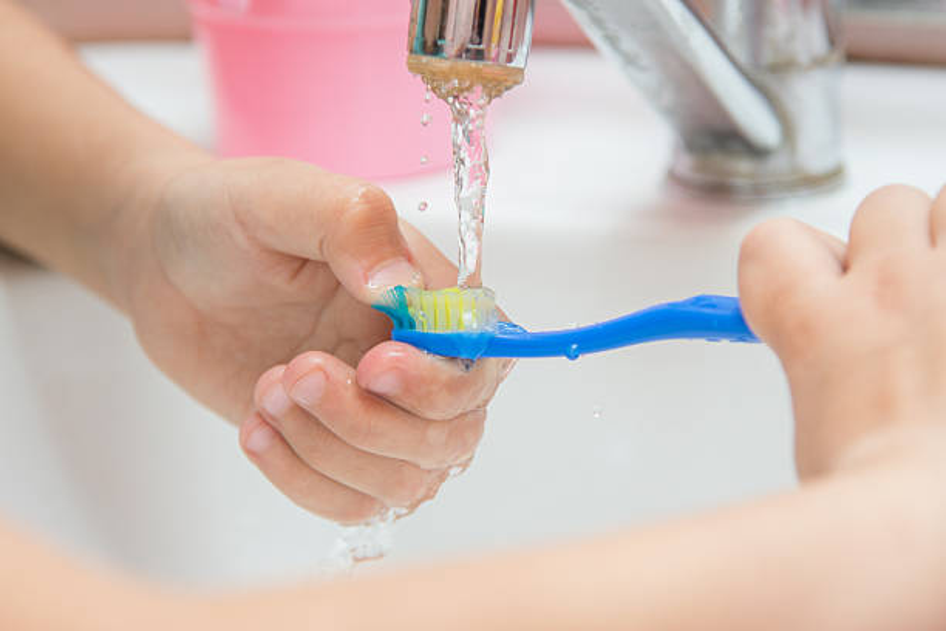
[INFO] camera-to-toothbrush distance: 40.4 cm
